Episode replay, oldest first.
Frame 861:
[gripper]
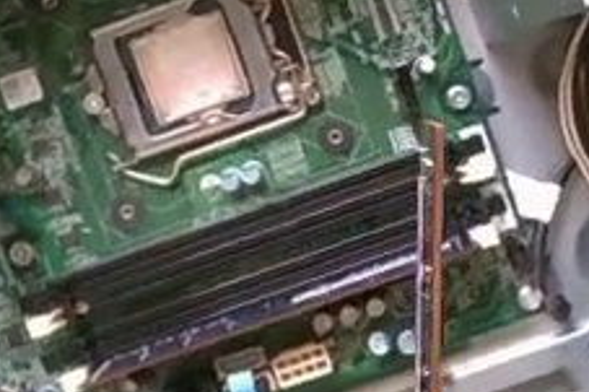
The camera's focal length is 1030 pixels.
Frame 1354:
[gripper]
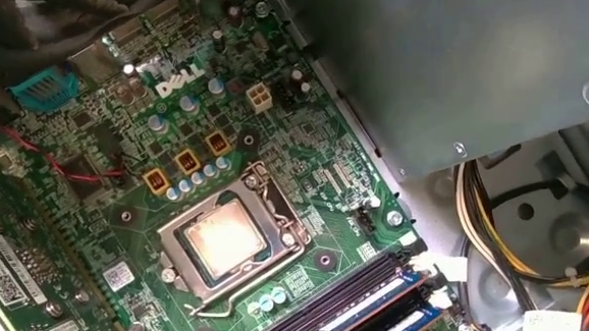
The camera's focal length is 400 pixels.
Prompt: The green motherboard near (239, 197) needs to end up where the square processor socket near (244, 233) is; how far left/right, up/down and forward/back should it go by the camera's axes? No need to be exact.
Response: 3 mm to the right / 18 mm down / 1 mm back

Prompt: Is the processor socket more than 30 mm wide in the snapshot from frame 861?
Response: yes

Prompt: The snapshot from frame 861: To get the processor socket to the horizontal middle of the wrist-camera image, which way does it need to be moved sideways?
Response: right

